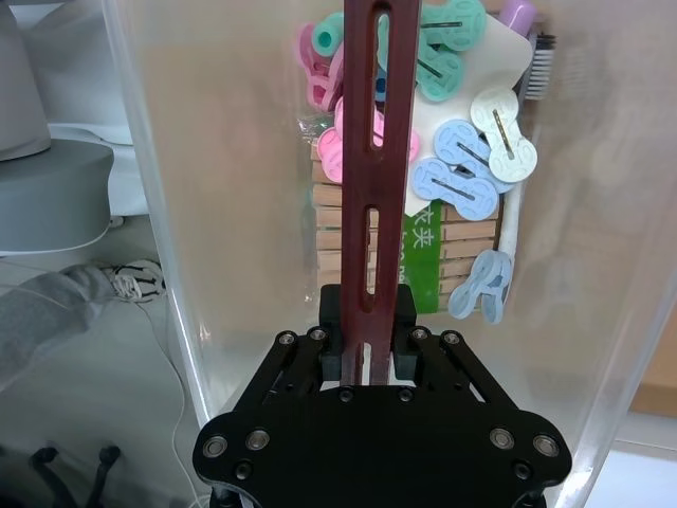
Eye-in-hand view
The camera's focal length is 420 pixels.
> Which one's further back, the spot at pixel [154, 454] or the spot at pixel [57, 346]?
Of the pair the spot at pixel [154, 454] and the spot at pixel [57, 346], the one farther out is the spot at pixel [154, 454].
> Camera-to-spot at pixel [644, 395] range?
The z-distance from the camera to the spot at pixel [644, 395] is 12.7 in.
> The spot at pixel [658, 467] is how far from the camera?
The estimated depth of the spot at pixel [658, 467] from the camera is 12.1 in.
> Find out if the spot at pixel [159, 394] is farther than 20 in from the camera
yes
